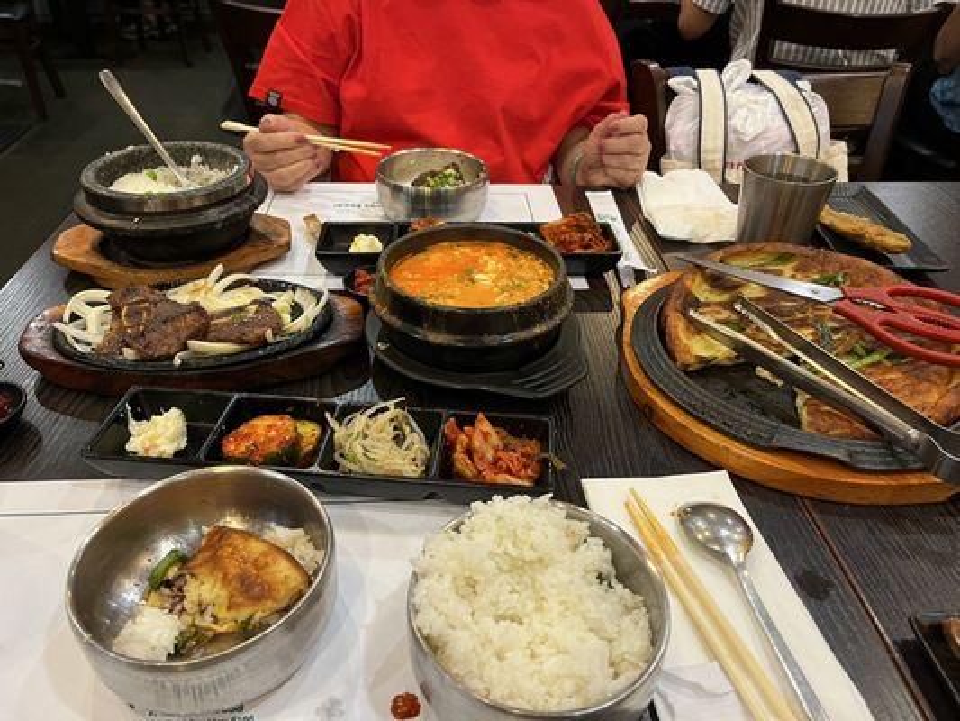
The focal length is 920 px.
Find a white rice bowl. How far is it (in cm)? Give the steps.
Position in the image: (530, 608)
Endpoints: (425, 543), (638, 675)
Size in pixels = √((638 − 425)² + (675 − 543)²) = 251 px
Physical size ≈ 13.1 cm
Depth = focal length × physical size ÷ size in pixels = 920 × 13.1 ÷ 251 = 48.0 cm
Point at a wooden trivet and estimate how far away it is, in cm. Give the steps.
Position in the image: (200, 377)
Endpoints: (31, 366), (359, 345)
Size in pixels = √((359 − 31)² + (366 − 345)²) = 329 px
Physical size ≈ 24.2 cm
Depth = focal length × physical size ÷ size in pixels = 920 × 24.2 ÷ 329 = 67.7 cm
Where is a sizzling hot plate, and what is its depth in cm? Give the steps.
Position in the image: (746, 402)
Endpoints: (631, 341), (919, 467)
Size in pixels = √((919 − 631)² + (467 − 341)²) = 314 px
Physical size ≈ 22.5 cm
Depth = focal length × physical size ÷ size in pixels = 920 × 22.5 ÷ 314 = 65.9 cm
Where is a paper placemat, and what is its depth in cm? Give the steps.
Position in the image: (370, 208)
Endpoints: (262, 211), (557, 204)
Size in pixels = √((557 − 262)² + (211 − 204)²) = 295 px
Physical size ≈ 31.1 cm
Depth = focal length × physical size ÷ size in pixels = 920 × 31.1 ÷ 295 = 97.0 cm
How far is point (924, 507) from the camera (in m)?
0.611
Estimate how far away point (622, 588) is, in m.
0.497
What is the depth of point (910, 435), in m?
0.592
